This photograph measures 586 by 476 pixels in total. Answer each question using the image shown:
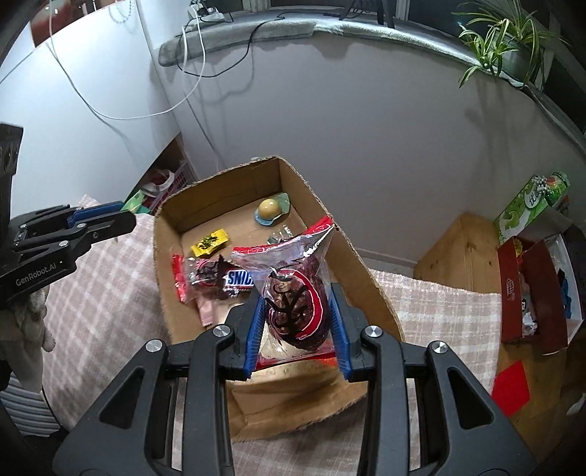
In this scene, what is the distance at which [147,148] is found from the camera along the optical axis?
53.1 cm

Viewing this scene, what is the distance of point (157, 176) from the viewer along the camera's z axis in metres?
0.70

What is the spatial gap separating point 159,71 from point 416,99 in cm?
67.5

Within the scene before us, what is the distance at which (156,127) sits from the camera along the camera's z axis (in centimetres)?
53.4

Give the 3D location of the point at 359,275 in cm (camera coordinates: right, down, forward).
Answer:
(5.7, 3.9, 19.1)

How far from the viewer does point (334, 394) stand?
0.506ft

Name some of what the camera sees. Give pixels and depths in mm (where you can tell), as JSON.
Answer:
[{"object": "wooden stand", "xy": [458, 249], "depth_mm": 561}, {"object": "potted plant", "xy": [509, 44]}, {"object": "green carton", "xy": [531, 201]}, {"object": "red-edged wrapper", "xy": [190, 276], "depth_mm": 212}, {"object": "open carton", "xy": [223, 183], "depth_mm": 259}, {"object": "small yellow packet", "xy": [211, 244], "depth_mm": 252}]

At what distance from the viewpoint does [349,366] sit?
6.6 cm

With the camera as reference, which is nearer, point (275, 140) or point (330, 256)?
point (330, 256)

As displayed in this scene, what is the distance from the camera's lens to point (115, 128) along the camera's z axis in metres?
0.39

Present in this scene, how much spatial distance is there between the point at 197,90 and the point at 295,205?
498 millimetres

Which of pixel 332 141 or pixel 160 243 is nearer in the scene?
pixel 160 243

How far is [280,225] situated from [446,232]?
2.243 feet

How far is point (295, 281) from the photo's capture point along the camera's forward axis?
10.2cm

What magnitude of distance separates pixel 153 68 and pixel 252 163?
1.789 ft

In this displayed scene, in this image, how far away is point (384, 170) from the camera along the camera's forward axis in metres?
0.57

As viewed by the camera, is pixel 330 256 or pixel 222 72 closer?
pixel 330 256

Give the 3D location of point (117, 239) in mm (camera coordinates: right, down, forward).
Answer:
(-283, 14, 280)
